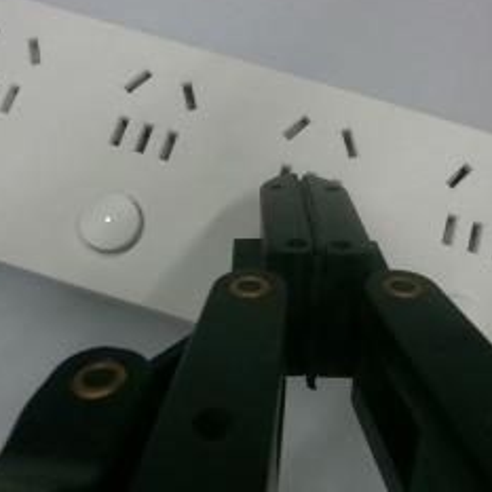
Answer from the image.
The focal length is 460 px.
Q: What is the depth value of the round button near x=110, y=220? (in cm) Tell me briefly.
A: The range from the camera to the round button near x=110, y=220 is 10.8 centimetres.
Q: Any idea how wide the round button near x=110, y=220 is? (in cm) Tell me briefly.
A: The width of the round button near x=110, y=220 is 1.5 centimetres.
